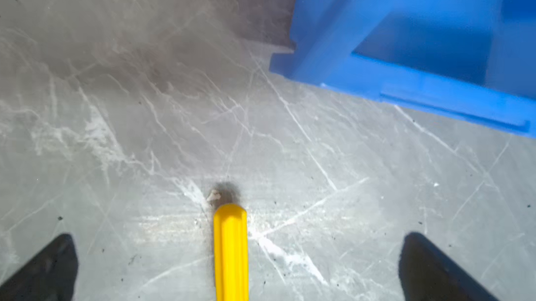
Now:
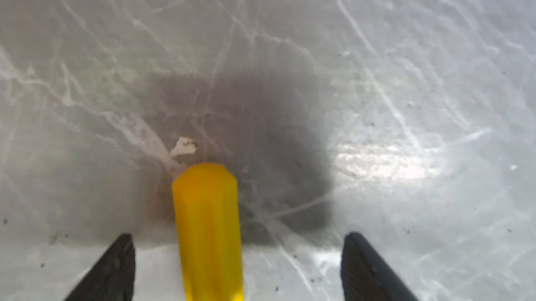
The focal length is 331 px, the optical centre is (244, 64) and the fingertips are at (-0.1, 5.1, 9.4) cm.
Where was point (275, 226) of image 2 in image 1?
[263, 241]
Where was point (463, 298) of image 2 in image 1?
[367, 278]
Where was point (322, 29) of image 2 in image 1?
[285, 129]
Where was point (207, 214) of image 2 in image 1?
[232, 230]
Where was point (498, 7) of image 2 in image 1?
[364, 117]
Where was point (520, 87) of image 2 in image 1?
[380, 155]
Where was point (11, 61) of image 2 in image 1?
[122, 151]
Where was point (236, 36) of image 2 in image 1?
[243, 134]
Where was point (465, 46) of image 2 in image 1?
[352, 136]
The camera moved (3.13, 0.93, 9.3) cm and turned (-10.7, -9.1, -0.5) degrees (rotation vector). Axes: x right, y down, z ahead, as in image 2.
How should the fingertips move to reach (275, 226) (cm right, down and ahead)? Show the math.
Same point in image 1: (263, 241)
Lens distortion: small, but non-square pixels can throw off triangulation
Depth ≈ 10.9 cm
Right of the camera ≈ 1.0 cm
Down from the camera ≈ 5.0 cm
From the fingertips = (right, down, depth) - fingertips = (1.0, 5.0, 10.9) - (-0.1, 5.1, 9.4) = (1.1, -0.1, 1.5) cm
Would the fingertips close on that exact spot? maybe
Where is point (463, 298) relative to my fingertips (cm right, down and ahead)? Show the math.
Same point in image 1: (367, 278)
Lens distortion: small
Without the rotation = (367, 278) rotated by (10.7, 9.1, 0.5) degrees = (414, 211)
Shift in y = 211 - 298 = -87 px
Pixels from centre = 211 - 64 = 147 px
Depth = (focal length * move down - pixels from centre * move ahead) / shift = (331 * 0.93 - 147 * 9.3) / (-87) = (307.83 - 1367.1) / (-87) = -1059.27 / (-87) = 12.2 cm
Right of the camera ≈ 8.1 cm
Down from the camera ≈ 8.1 cm
From the fingertips = (right, down, depth) - fingertips = (8.1, 8.1, 12.2) - (-0.1, 5.1, 9.4) = (8.2, 3.0, 2.8) cm
Would the fingertips close on that exact spot? no
